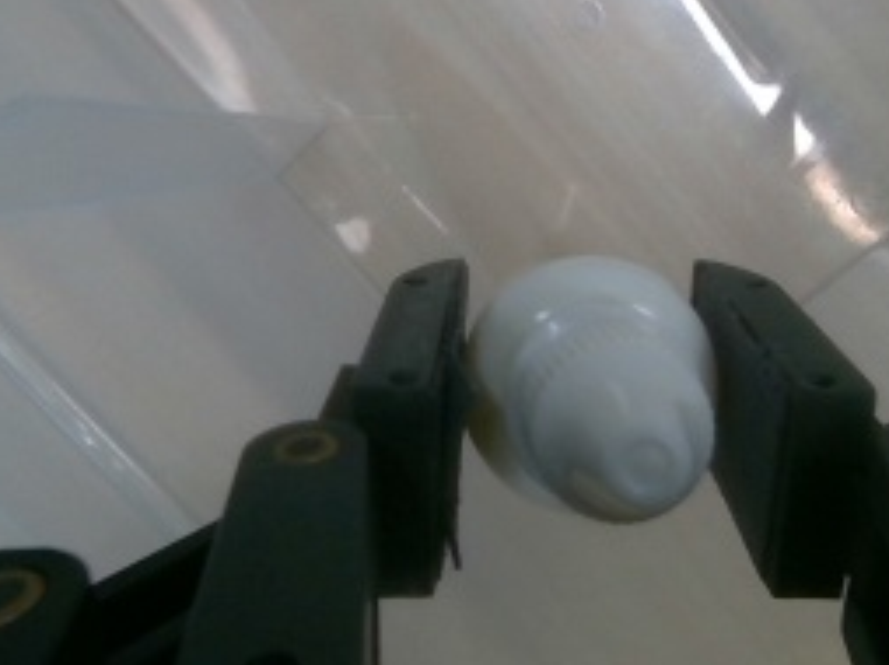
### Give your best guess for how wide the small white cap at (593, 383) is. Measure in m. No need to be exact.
0.03 m

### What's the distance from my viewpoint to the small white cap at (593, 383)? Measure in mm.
76 mm

